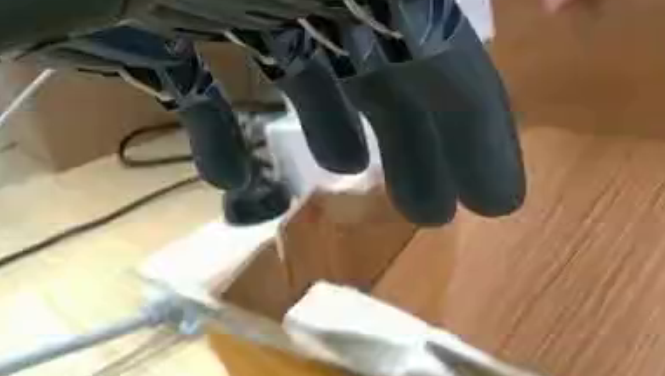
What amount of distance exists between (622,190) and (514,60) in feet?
0.241

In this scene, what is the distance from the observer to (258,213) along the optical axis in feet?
1.306

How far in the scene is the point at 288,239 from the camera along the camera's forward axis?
253mm

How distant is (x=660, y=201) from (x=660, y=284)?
1.43 inches

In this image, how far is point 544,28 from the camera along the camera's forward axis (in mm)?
276

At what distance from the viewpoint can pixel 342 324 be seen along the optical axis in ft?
0.761

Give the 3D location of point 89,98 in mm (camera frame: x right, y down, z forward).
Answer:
(-238, -89, 744)

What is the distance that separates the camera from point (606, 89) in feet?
0.873

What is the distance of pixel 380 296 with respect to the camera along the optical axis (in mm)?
265

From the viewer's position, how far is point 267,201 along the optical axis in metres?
0.400

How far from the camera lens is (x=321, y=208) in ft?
0.855

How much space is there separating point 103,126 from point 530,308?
60.8cm

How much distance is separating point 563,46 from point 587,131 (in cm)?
3.4

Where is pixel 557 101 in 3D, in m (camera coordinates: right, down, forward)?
(0.088, -0.033, 0.285)

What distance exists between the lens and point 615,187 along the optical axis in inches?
9.82

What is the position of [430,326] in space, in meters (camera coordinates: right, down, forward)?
(0.029, 0.041, 0.222)
